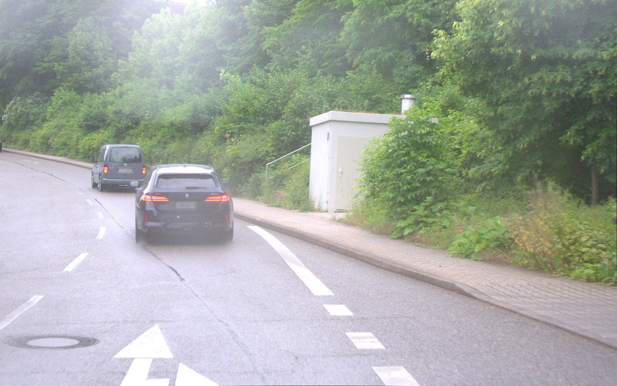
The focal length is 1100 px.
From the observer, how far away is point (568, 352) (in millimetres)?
9716

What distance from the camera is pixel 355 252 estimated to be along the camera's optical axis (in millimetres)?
18847

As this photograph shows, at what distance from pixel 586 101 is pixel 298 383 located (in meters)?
11.8

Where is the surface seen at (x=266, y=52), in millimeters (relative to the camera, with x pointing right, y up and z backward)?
(-1988, 6733, -54625)

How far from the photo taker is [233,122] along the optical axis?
43.9 m

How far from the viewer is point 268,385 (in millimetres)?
8002

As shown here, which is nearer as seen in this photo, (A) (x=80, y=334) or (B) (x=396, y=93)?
(A) (x=80, y=334)

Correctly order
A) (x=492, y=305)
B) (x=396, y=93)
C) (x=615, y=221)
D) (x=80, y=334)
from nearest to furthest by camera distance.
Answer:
(x=80, y=334) < (x=492, y=305) < (x=615, y=221) < (x=396, y=93)

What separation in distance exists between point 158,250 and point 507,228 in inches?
258

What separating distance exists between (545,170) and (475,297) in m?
7.18

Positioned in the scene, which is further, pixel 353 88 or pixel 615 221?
pixel 353 88

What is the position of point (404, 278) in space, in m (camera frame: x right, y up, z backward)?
(1.37, -1.25, -15.51)

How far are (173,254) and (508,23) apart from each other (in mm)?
7178

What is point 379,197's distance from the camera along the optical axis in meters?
25.6

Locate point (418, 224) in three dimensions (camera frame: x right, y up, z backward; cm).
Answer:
(215, -67, -2113)

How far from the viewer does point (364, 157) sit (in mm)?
30296

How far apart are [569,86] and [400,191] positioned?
4891mm

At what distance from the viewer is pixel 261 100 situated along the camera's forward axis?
42951mm

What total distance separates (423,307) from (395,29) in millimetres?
27885

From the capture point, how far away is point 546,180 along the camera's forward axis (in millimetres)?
19256

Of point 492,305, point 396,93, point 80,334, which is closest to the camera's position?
point 80,334

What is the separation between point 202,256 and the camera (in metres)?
18.4

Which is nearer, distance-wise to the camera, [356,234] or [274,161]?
[356,234]
